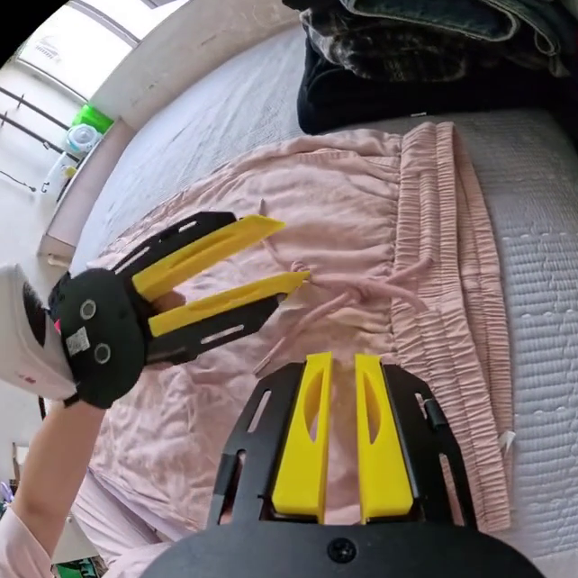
For this image, is the surface at column 507, row 347 less than 0.09 metres away from the camera? (yes/no) No.
For this image, is the surface at column 215, row 366 less than 0.6 metres away from the camera? (yes/no) Yes.
For this image, is the surface at column 438, row 379 less than 0.28 metres away from the camera? (yes/no) Yes.
For this image, is the surface at column 314, row 281 less than 0.3 metres away from the camera? (yes/no) Yes.
For this image, is the surface at column 440, row 261 less than 0.066 metres away from the camera? (yes/no) No.
Depth reading at the surface at column 245, row 563, in m? Just the number. 0.031
